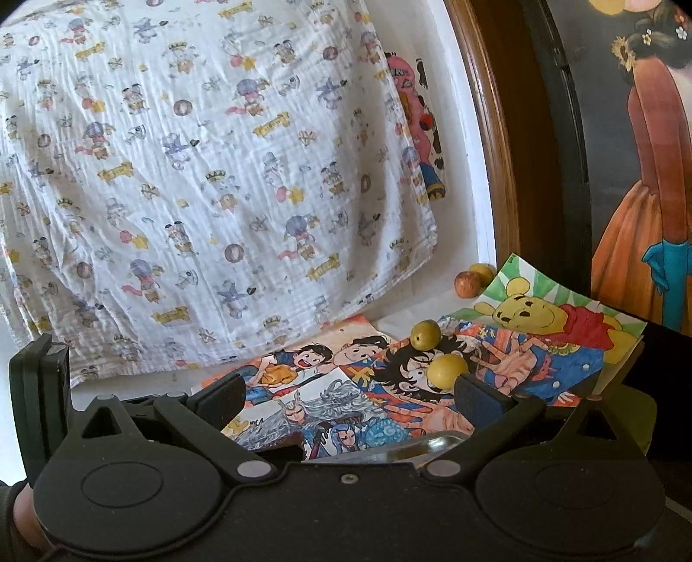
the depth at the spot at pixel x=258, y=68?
~48.1 centimetres
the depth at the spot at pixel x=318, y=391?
~52.6 centimetres
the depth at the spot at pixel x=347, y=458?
~36.2 centimetres
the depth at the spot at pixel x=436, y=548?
~3.6 centimetres
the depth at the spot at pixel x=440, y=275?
~78.3 centimetres
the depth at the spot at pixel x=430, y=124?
~66.5 centimetres
